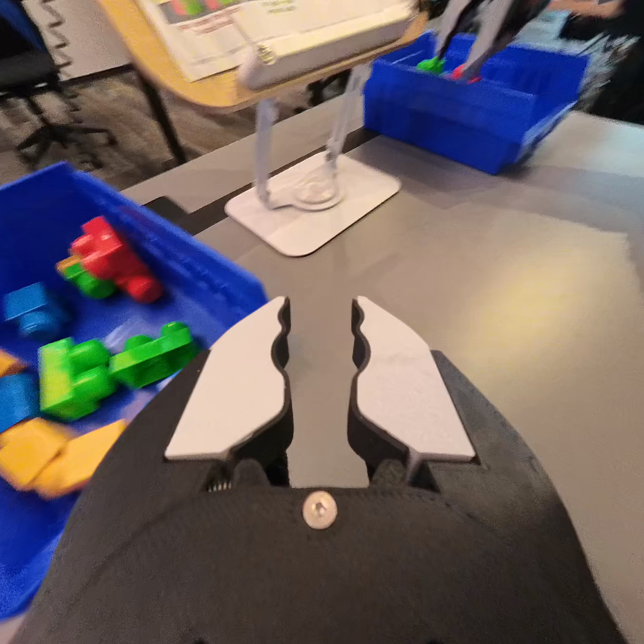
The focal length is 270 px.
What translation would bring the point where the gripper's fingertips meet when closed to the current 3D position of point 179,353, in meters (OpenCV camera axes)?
(-0.129, 0.039, 0.101)

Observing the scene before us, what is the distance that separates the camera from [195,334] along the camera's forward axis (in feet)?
0.905

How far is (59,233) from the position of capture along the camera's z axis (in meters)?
0.294

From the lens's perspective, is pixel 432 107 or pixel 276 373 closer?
pixel 276 373

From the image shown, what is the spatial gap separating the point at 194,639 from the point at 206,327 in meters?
0.265

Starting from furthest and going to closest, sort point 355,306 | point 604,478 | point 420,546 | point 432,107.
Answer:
point 432,107 → point 604,478 → point 355,306 → point 420,546

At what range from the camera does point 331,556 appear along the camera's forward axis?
0.043 meters

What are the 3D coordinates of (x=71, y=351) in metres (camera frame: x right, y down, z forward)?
(-0.217, 0.025, 0.235)

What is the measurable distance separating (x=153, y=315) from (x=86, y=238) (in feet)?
0.321

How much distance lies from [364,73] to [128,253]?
12.98 inches

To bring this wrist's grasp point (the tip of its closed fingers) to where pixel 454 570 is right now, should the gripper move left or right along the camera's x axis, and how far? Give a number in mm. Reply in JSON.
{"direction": "right", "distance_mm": 21}

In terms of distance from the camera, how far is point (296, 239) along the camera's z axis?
0.347 meters

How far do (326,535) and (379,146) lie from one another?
0.567 metres

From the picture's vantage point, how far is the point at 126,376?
229mm

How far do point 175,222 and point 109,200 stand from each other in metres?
0.127

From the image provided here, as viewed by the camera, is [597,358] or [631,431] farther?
[597,358]

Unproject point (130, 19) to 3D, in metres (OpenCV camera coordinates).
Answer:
(-0.124, -0.196, 0.176)

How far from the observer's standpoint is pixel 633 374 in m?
0.239

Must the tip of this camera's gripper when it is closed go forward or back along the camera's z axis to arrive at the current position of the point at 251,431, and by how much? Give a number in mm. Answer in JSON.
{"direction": "back", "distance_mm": 76}

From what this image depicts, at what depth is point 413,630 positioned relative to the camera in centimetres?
3.7

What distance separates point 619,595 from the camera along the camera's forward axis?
164mm

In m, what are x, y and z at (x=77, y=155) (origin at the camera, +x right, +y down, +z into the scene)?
(-1.895, -1.296, 2.098)

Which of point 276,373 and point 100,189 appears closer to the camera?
point 276,373

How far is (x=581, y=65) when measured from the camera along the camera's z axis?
0.416 meters

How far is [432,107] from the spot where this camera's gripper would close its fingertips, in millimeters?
448

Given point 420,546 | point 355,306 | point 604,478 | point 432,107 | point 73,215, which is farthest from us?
point 432,107

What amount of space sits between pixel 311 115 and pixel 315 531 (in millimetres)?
698
